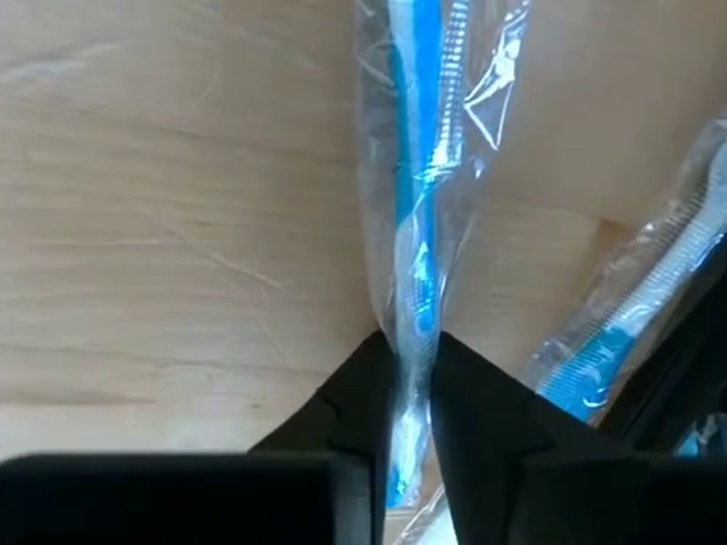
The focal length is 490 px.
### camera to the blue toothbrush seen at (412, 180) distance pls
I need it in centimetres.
9.0 cm

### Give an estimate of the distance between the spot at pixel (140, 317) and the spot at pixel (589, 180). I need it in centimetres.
9.2 cm

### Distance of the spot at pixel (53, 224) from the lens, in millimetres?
83 mm

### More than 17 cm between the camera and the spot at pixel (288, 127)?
No

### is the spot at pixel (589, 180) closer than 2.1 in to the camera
No

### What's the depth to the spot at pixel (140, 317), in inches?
3.7 in

